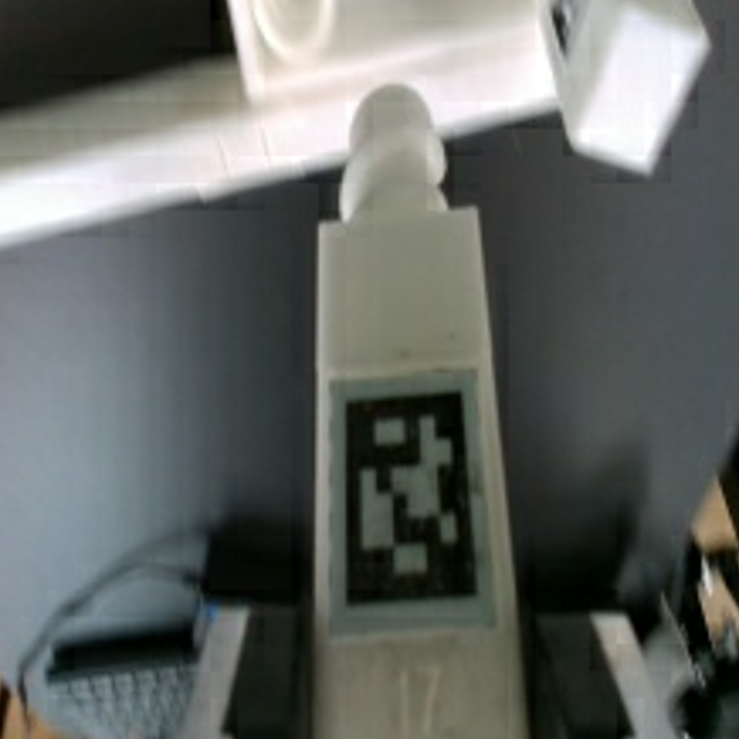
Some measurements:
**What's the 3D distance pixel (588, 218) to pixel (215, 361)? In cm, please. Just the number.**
24.2

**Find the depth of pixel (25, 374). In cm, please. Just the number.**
35.1

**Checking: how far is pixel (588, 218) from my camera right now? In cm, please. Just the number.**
32.3

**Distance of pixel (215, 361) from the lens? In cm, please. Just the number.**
35.7

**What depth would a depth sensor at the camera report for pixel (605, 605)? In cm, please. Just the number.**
57.3

